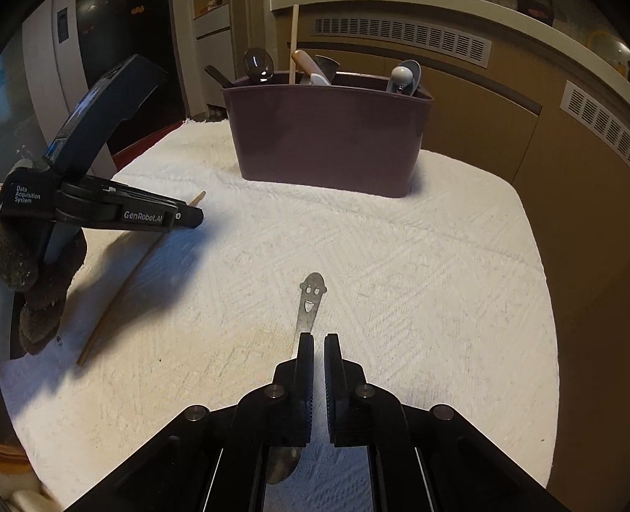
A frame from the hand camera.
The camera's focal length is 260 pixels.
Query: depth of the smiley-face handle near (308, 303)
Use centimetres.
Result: 16.9
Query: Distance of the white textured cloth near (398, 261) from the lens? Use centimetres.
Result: 19.1
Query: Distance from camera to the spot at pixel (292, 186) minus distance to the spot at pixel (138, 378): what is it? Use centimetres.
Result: 12.6
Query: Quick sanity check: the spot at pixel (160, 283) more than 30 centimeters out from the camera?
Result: No
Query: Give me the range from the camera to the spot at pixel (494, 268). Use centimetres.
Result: 18.6
